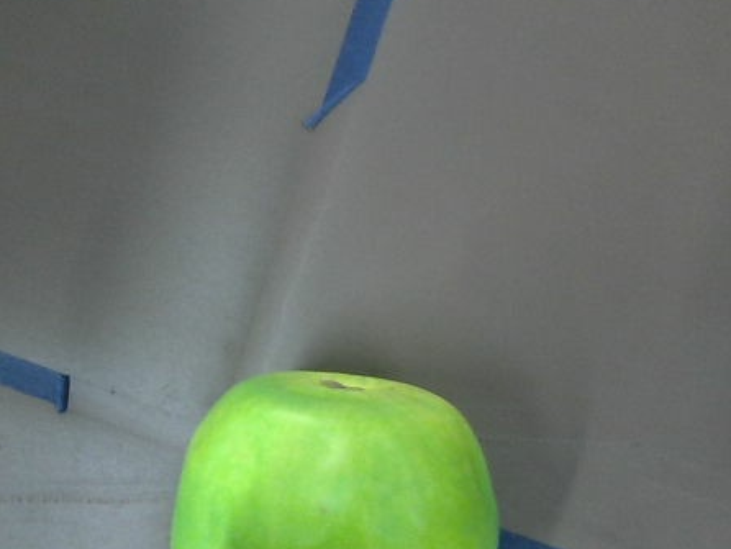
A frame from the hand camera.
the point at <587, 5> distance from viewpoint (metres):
0.222
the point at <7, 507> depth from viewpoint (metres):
0.234
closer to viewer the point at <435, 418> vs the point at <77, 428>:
point at <435, 418>
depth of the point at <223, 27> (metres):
0.229
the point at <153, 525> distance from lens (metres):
0.231
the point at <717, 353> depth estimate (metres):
0.219
